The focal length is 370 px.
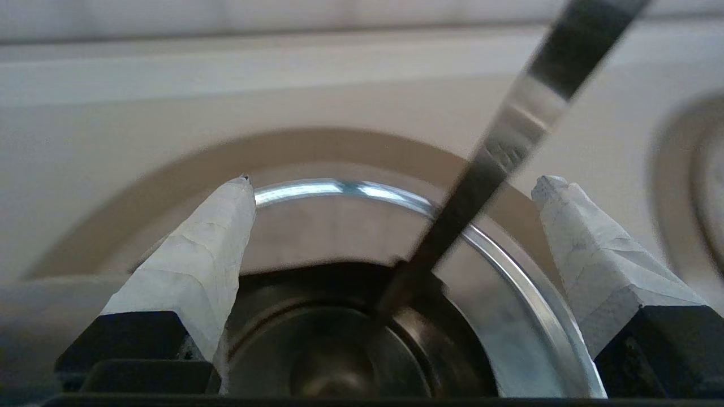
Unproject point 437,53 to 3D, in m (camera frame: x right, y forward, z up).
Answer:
(0.055, 0.267, 0.113)

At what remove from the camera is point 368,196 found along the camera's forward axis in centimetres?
21.7

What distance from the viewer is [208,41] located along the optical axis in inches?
9.22

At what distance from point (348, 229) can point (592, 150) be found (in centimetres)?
18.5

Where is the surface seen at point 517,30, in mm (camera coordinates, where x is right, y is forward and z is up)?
(120, 282, 137)

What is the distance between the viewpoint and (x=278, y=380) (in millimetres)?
164

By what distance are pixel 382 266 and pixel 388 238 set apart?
18mm

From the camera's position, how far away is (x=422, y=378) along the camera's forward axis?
16.8 cm

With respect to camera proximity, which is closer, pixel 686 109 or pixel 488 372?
pixel 488 372

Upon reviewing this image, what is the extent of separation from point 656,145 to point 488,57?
13.8 cm

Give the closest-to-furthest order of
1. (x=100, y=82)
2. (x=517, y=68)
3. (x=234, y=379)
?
(x=234, y=379)
(x=100, y=82)
(x=517, y=68)

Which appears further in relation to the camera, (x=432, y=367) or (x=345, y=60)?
(x=345, y=60)

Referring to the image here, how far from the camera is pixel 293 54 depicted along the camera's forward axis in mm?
242

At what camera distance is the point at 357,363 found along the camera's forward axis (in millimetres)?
171

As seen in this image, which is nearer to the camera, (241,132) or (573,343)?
(573,343)

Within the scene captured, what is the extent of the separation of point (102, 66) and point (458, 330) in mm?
255

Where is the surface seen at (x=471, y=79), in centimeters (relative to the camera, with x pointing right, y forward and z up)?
(8.5, 28.4, 9.9)

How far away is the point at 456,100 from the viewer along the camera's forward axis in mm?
270

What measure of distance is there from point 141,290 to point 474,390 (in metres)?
0.15

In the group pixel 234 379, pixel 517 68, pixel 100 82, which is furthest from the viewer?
pixel 517 68

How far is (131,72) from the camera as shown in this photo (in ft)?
0.74

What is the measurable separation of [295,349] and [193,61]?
7.28 inches

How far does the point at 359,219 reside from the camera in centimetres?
21.0
